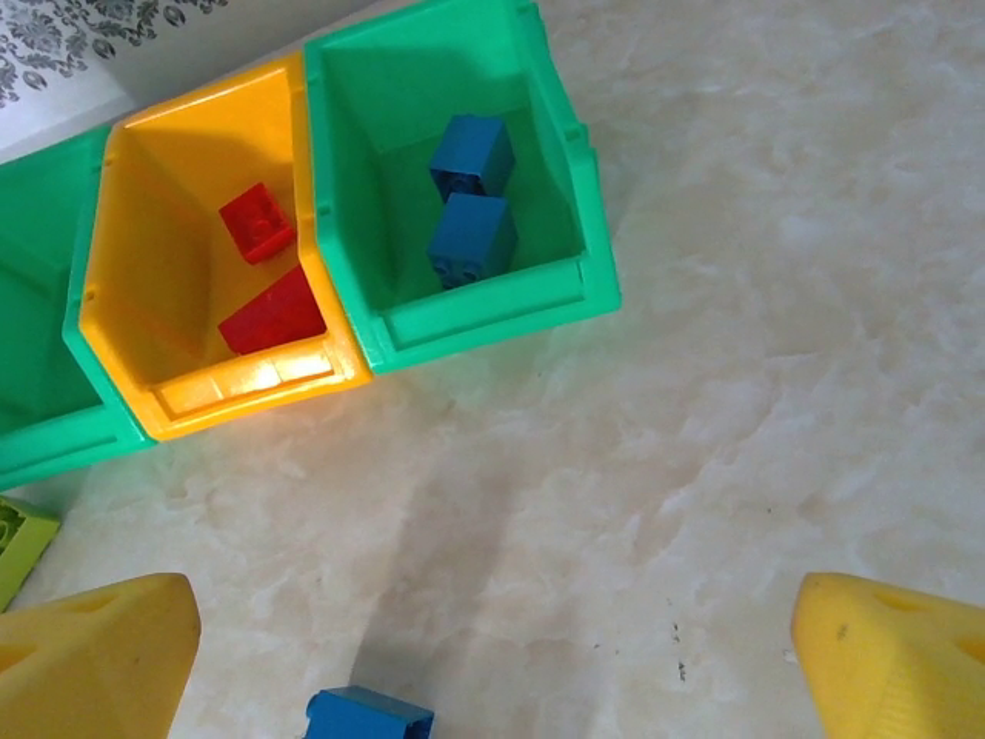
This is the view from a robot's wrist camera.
Question: Camera's-eye view: which sideways move, right or left, would risk hitting the red lego seen at (262, 231)?
Answer: left

Question: I want a half-size crop that includes the orange-yellow plastic bin seen at (170, 276). Which half do I discard, right or left?
Answer: right

Question: With +z pointing forward from the camera, does the blue brick seen at (350, 712) have the lesser z coordinate compared with the red lego seen at (262, 231)?
Answer: yes

Question: Would a rule saying the gripper must be to the left of the blue brick seen at (350, 712), in the camera's view, be satisfied?
Answer: no

Question: To retreat from the orange-yellow plastic bin seen at (170, 276), should a gripper at the image's centre head right or left in the picture?
Answer: right

Question: Which side of the red lego seen at (262, 231) would you tap to send it away from the middle of the picture, right or left?
Answer: right

